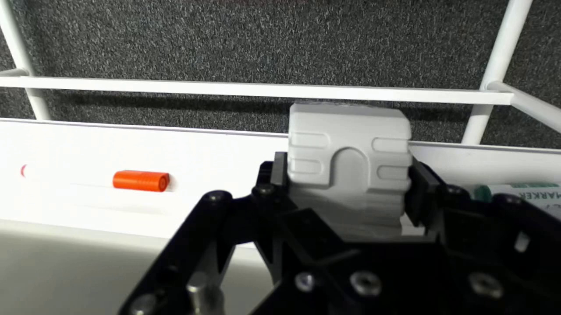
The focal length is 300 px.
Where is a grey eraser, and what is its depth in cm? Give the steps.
Pixel: (349, 168)
Endpoints: (288, 167), (407, 174)
Span in the image = √((407 − 288)² + (174 − 167)²) = 119 px
True span ≈ 6.0 cm
Depth = focal length × true span ÷ span in the image = 300 × 6.0 ÷ 119 = 15.1 cm
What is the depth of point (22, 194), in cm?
27.7
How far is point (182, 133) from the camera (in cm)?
25.0
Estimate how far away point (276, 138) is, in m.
0.239
